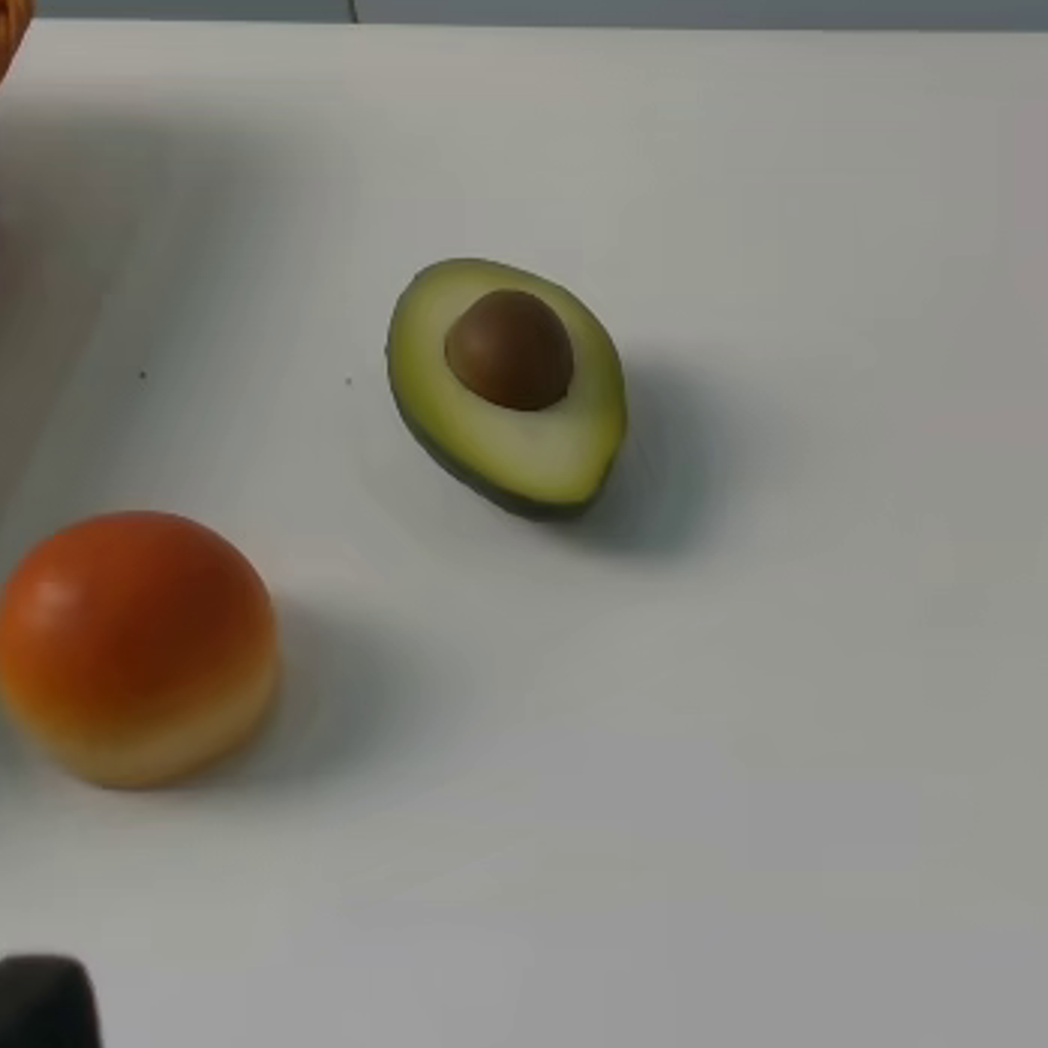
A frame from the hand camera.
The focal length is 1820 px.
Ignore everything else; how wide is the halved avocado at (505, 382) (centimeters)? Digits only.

6.6

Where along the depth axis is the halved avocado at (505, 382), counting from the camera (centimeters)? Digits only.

44.4

